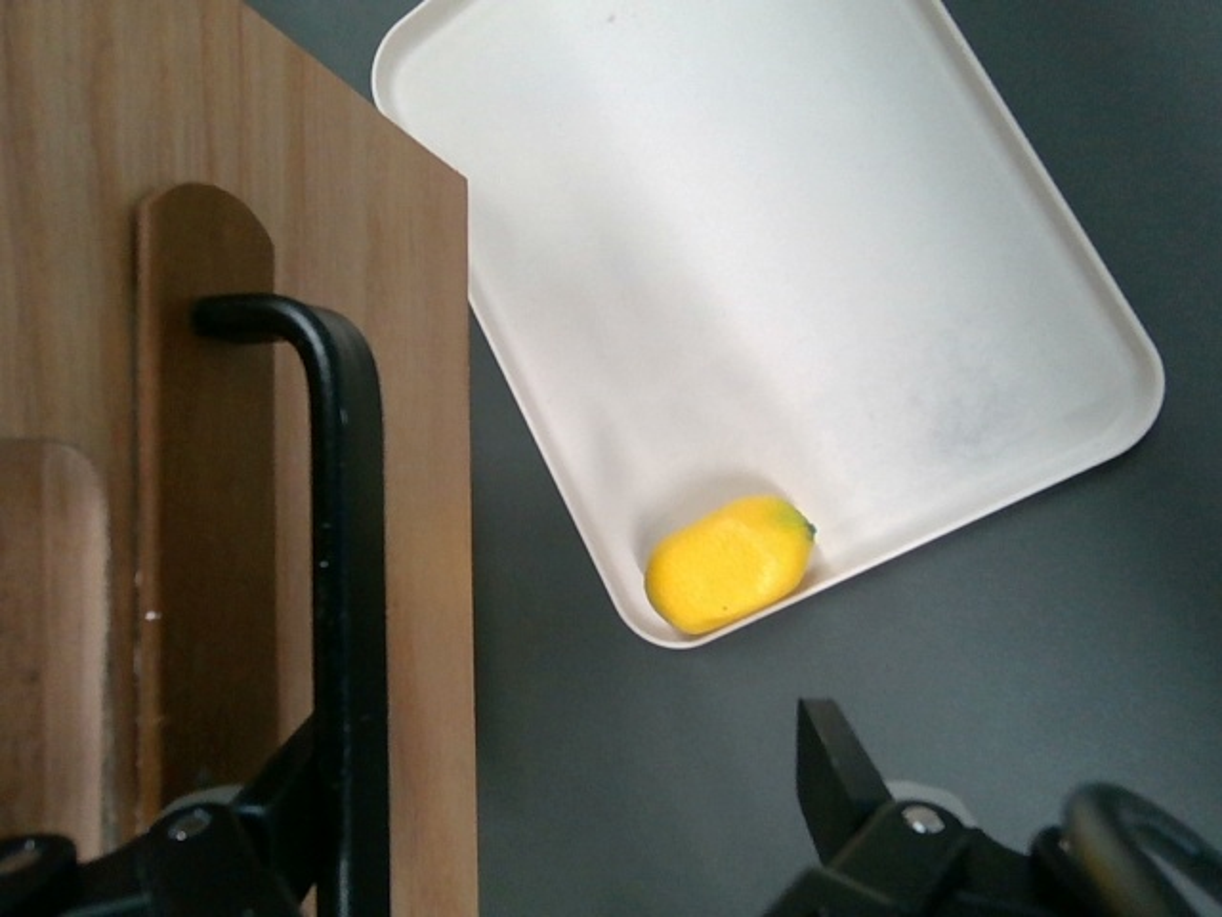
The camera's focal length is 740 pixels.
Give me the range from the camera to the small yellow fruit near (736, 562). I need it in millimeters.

It's about 327 millimeters away.

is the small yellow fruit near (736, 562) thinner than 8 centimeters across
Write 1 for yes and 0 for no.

1

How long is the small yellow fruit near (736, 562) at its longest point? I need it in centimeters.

8.2 centimeters end to end.

